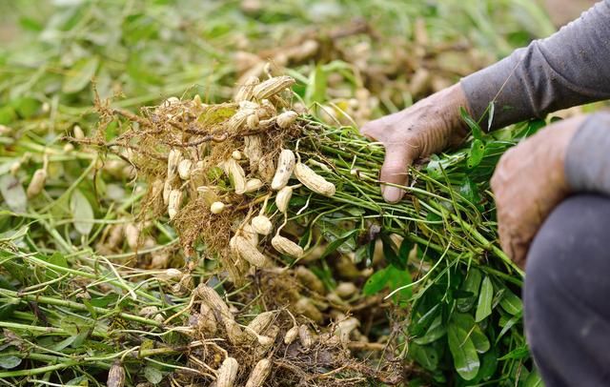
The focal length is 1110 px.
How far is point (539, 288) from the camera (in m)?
0.67
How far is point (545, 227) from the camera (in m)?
0.68
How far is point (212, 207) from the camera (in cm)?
80.4
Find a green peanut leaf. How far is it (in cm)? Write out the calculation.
Position in the image: (462, 352)
Edges: (452, 323), (472, 378)
Apparent size = sqrt((472 - 452)**2 + (378 - 323)**2) = 59 px
True size ~ 4.5 cm
Distance = focal length * true size / apparent size = 1110 * 4.5 / 59 = 84.7 cm
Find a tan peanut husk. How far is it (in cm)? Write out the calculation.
Position in the image: (221, 312)
Edges: (201, 284), (241, 340)
Apparent size = sqrt((241 - 201)**2 + (340 - 284)**2) = 69 px
True size ~ 5.1 cm
Distance = focal length * true size / apparent size = 1110 * 5.1 / 69 = 82.0 cm
